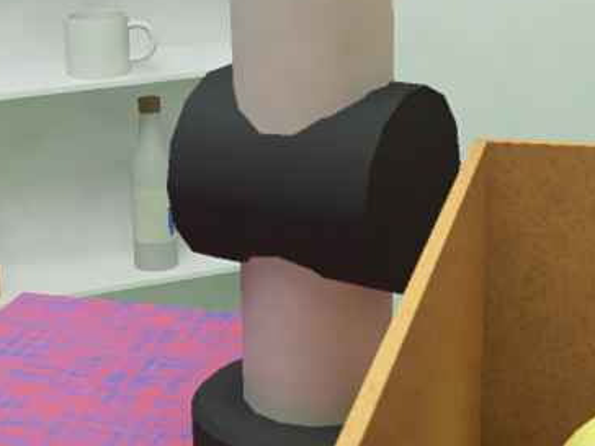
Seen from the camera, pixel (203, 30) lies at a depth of 2.070 m.
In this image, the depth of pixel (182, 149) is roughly 0.653 m.
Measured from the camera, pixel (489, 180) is 0.620 m away.
